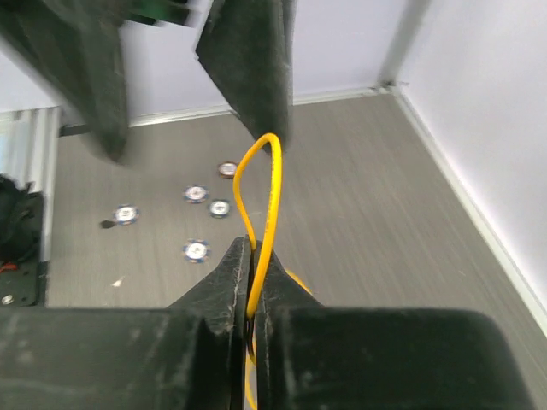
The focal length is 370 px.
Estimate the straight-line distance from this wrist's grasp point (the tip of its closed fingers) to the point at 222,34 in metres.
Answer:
0.094

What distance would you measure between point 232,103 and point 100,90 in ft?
0.236

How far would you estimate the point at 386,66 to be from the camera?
84.9cm

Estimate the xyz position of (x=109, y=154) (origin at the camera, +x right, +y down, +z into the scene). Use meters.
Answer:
(-0.048, -0.015, 0.105)

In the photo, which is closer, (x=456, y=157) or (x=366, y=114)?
(x=456, y=157)

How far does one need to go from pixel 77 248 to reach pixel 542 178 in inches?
28.14

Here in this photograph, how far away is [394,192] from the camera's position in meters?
0.680

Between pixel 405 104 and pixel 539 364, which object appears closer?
pixel 539 364

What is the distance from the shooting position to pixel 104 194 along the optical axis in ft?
2.057

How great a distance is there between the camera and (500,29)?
581mm

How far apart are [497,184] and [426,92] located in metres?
0.247

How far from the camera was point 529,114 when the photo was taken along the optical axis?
55.8 cm

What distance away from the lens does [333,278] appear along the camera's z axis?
0.577m

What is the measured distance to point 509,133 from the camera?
0.598 metres

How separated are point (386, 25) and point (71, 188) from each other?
691mm

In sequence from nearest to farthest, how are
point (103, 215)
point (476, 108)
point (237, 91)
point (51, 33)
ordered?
point (51, 33), point (237, 91), point (103, 215), point (476, 108)

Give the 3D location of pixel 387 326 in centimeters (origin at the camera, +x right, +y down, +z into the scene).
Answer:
(1.0, 1.1, 3.4)

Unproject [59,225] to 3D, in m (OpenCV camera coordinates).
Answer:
(-0.349, 0.034, 0.586)

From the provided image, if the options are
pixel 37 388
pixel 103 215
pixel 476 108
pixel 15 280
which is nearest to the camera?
pixel 37 388

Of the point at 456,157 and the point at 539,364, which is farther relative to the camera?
the point at 456,157

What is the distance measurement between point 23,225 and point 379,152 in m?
0.625

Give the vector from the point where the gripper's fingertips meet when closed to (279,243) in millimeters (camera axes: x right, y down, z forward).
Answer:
(17, 45, 455)

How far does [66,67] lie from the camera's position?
0.109 m

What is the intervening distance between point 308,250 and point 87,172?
412 mm

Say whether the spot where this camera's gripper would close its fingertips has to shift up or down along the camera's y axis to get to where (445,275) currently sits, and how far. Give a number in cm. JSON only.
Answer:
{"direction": "down", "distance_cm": 9.5}

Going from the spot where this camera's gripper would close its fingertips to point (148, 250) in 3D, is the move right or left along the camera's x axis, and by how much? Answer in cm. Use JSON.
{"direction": "left", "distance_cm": 19.0}

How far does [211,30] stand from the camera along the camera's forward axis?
165mm
